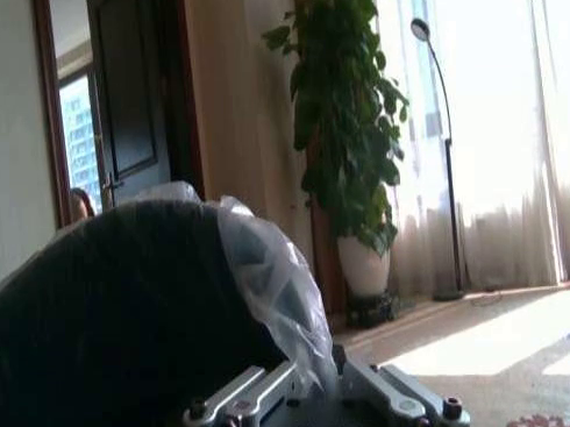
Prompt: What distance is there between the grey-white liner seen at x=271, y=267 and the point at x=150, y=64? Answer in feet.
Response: Just about 8.0 ft.

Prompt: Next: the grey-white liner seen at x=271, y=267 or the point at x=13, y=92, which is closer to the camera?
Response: Going with the grey-white liner seen at x=271, y=267.

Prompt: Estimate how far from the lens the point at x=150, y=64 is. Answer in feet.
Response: Roughly 7.8 ft from the viewpoint.

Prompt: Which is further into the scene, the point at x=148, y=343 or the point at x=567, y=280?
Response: I think the point at x=567, y=280.

